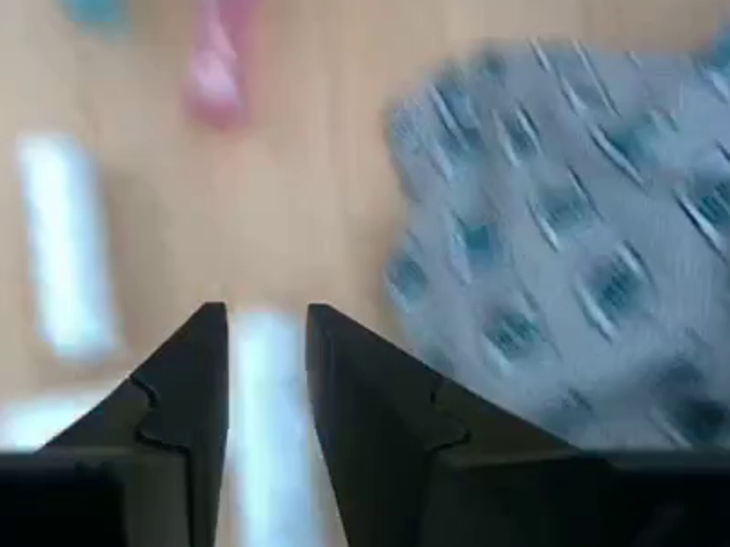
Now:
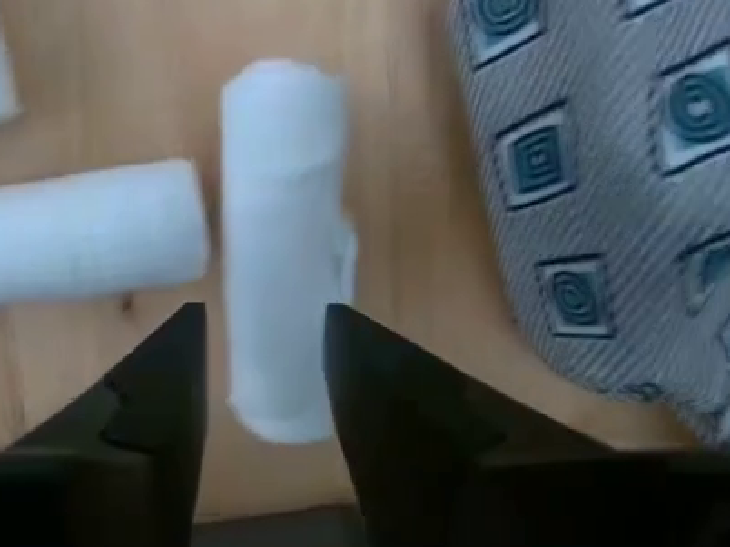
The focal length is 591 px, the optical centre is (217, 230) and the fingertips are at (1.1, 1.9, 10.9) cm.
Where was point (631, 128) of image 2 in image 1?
[473, 354]
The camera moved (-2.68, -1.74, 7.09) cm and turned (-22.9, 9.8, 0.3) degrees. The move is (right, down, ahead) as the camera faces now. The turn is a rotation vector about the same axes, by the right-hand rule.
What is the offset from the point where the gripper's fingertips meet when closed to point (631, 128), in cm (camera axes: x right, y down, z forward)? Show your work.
In image 1: (473, 354)
Lens distortion: small
Corrected for the turn = (473, 354) rotated by (22.9, -9.8, -0.3) degrees = (359, 113)
Shift in x = 359 − 631 = -272 px
Pixels from centre = 359 − 217 = 142 px
Depth = (focal length × move right − pixels from centre × move ahead) / shift = (591 × (-2.68) − 142 × 7.09) / (-272) = (-1583.88 − 1006.78) / (-272) = -2590.66 / (-272) = 9.5 cm
Right of the camera = (x − centre x) × depth / focal length = (631 − 217) × 9.5 / 591 = 6.7 cm
Down from the camera = (y − centre y) × depth / focal length = (128 − 230) × 9.5 / 591 = -1.6 cm
Offset = (right, down, depth) − fingertips = (6.7, -1.6, 9.5) − (1.1, 1.9, 10.9) = (5.6, -3.5, -1.4) cm
Would the fingertips close on that exact spot? no
